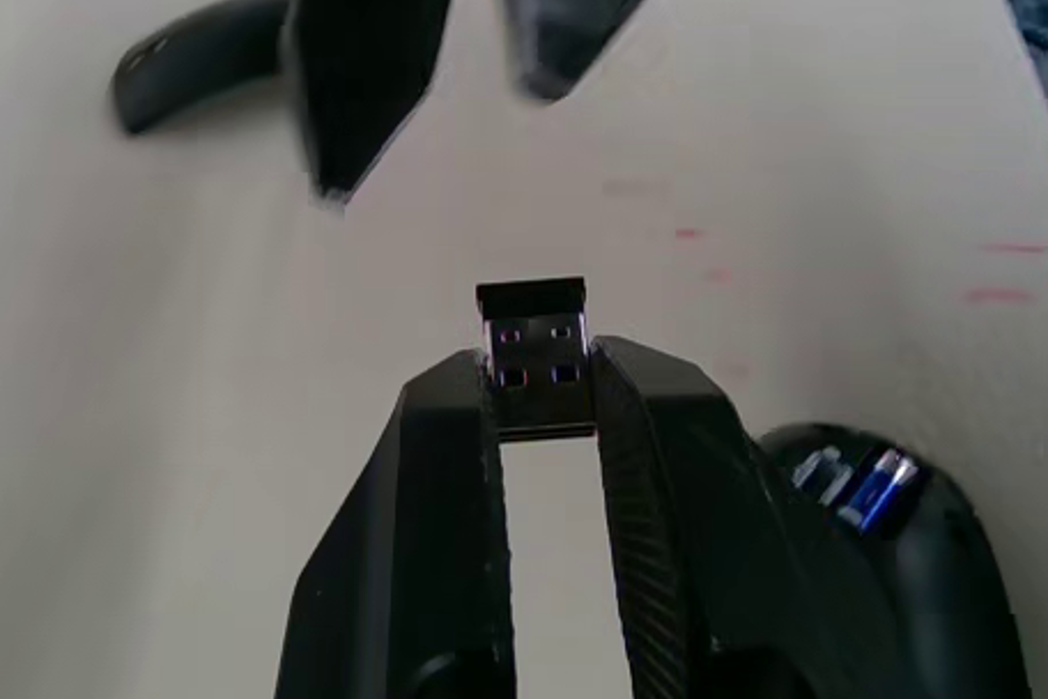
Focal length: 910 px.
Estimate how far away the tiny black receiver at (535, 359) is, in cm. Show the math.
Actual span: about 1.8 cm
Edges: (530, 280), (540, 436)
Span in pixels = sqrt((540 - 530)^2 + (436 - 280)^2) = 156 px
Distance = focal length * actual span / span in pixels = 910 * 1.8 / 156 = 10.5 cm
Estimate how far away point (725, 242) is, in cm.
30.1
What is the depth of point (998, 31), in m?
0.355
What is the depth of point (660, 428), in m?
0.074
